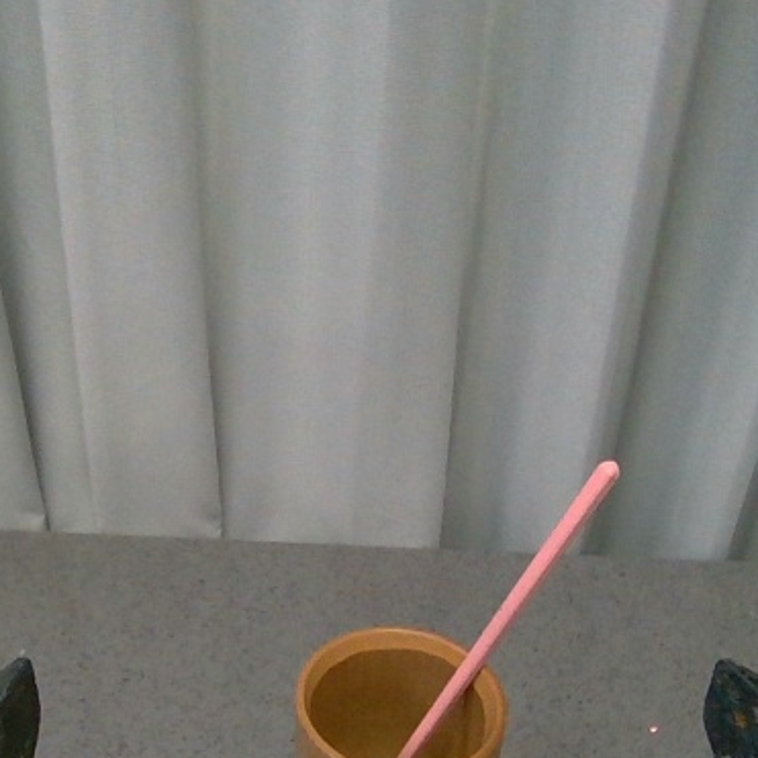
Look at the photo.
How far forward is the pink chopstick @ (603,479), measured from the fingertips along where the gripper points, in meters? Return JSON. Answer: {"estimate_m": 0.187}
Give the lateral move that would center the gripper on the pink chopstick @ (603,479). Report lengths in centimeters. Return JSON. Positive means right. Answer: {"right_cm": 10.7}
